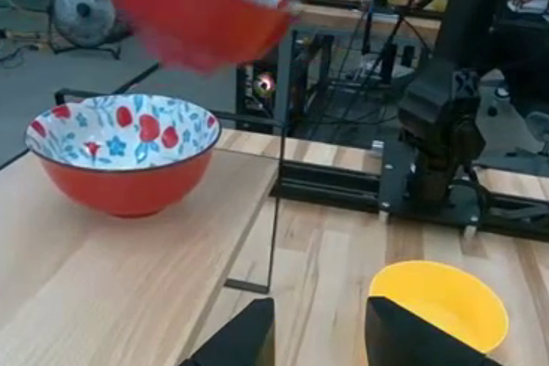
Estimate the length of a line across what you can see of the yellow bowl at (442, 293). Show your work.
True size ≈ 11.7 cm
Edge pixels: (385, 267), (508, 329)
Apparent size = √((508 − 385)² + (329 − 267)²) = 138 px
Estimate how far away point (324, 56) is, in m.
2.861
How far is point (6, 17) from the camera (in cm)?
401.0
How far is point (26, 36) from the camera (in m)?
3.737
